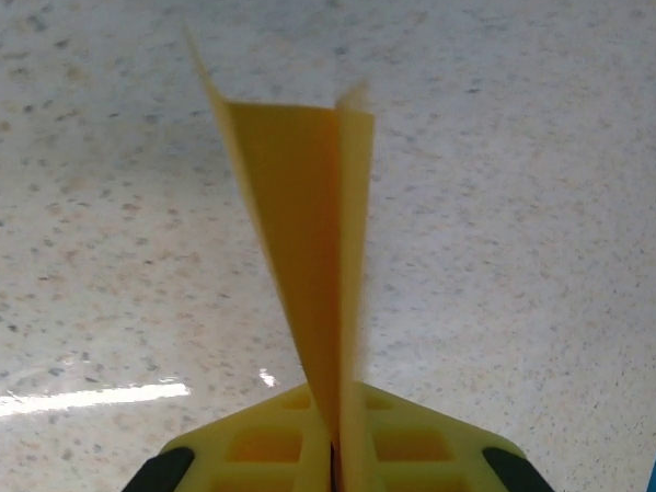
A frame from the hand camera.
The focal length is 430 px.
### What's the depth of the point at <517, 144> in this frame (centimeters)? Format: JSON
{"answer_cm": 22.8}

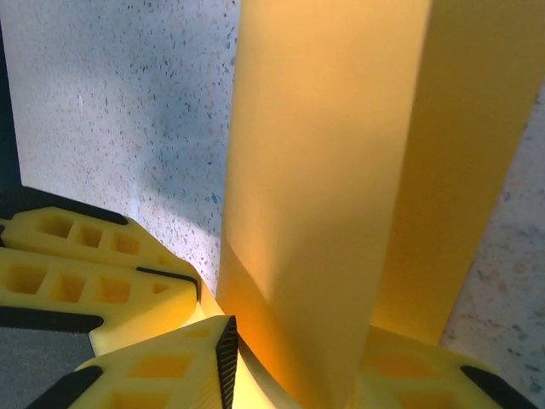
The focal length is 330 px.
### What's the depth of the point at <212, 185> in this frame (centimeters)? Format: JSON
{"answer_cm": 15.1}

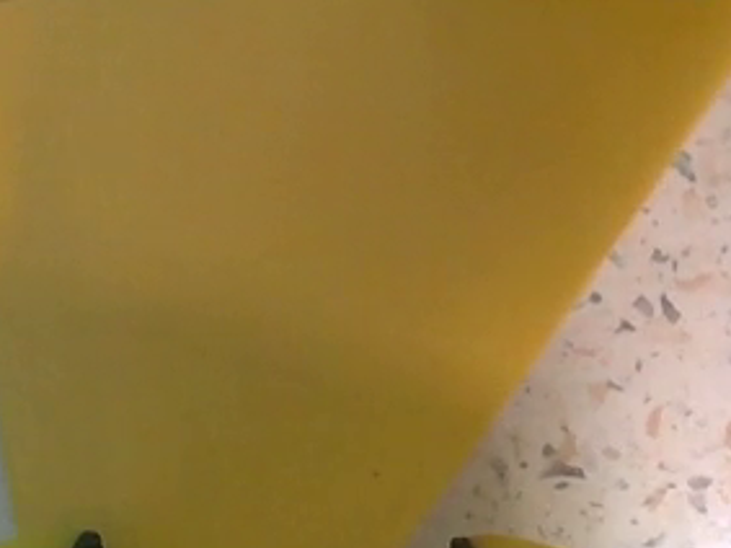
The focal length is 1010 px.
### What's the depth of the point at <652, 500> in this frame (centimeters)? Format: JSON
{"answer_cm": 10.6}

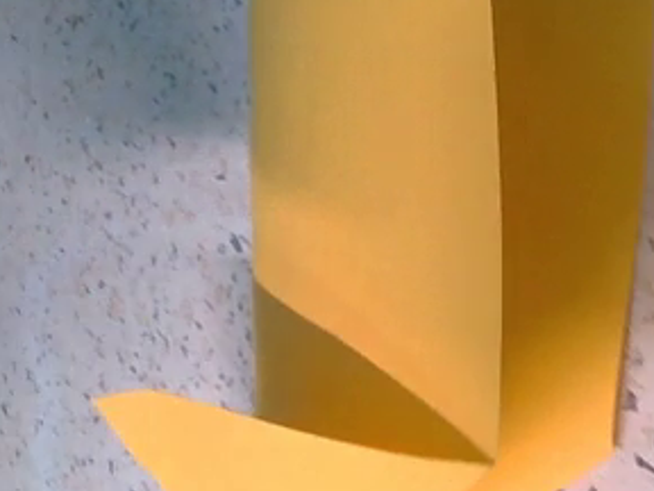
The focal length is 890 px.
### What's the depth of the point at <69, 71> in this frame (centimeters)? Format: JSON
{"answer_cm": 26.4}

